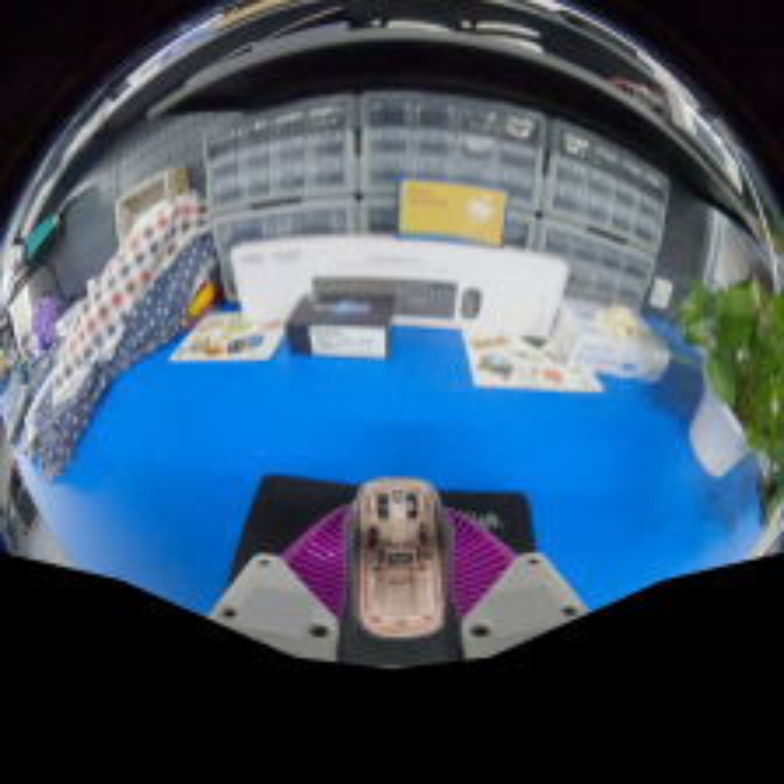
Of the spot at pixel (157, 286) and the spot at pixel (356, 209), the spot at pixel (157, 286) is lower.
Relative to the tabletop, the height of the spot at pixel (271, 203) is 8.1 in.
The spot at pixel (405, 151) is 11.1 in above the tabletop.
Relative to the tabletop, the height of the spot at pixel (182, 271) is 4.8 in.
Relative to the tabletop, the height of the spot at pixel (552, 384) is 0.0 in.
